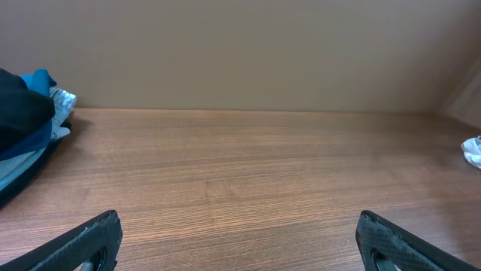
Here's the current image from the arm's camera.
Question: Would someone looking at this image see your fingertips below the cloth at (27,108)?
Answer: yes

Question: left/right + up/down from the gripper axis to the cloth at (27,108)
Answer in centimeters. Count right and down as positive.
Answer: -28.6, 3.6

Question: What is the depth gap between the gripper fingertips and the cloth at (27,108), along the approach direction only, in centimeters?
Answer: 23.4

